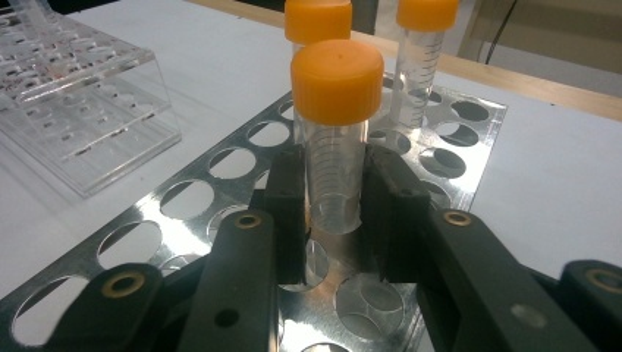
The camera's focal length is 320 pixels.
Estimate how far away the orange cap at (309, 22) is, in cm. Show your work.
Actual size ≈ 1.8 cm
Endpoints: (285, 22), (351, 22)
Apparent size = 351 - 285 = 66 px
Distance from the camera = focal length × actual size / apparent size = 320 × 1.8 / 66 = 8.7 cm
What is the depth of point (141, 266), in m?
0.061
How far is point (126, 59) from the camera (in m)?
0.200
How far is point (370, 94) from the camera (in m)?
0.072
